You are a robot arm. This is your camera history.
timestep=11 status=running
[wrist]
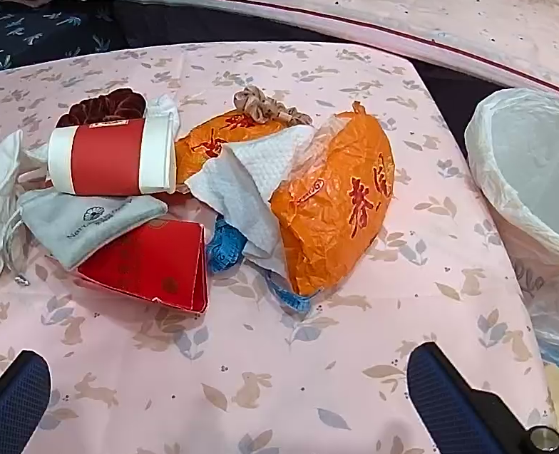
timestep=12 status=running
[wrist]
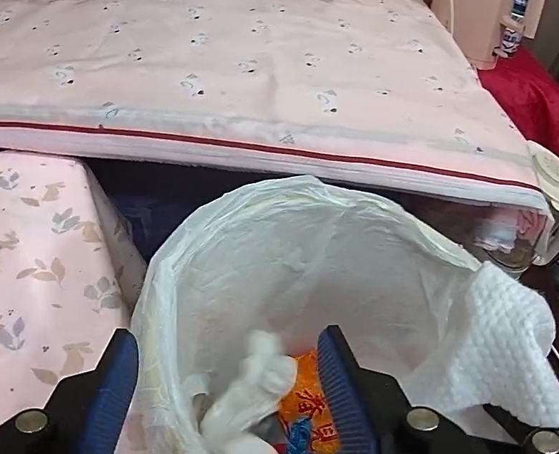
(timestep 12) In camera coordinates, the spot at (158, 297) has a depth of 24.2 centimetres.
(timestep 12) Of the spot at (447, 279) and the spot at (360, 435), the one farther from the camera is the spot at (447, 279).
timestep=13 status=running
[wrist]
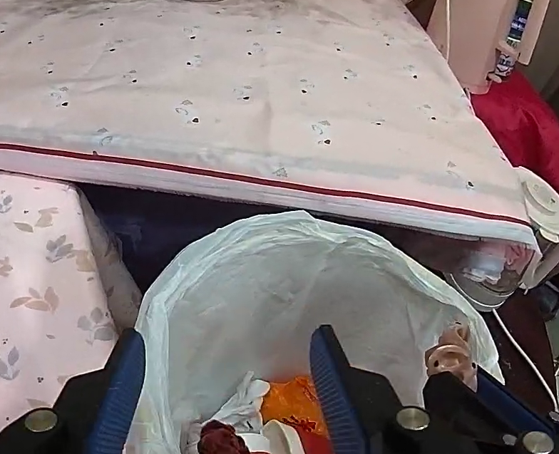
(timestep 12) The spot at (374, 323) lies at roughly 39.7 centimetres from the camera.
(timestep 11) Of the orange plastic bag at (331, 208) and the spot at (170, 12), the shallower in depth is the orange plastic bag at (331, 208).
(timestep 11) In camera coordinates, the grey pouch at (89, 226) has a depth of 24.2 centimetres.
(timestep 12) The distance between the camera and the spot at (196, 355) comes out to 34.7 centimetres.
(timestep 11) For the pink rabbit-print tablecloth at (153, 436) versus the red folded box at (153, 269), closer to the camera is the pink rabbit-print tablecloth.
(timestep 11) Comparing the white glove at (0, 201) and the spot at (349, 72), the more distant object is the spot at (349, 72).
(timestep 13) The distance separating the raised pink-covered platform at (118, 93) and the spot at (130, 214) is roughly 11.9 centimetres.
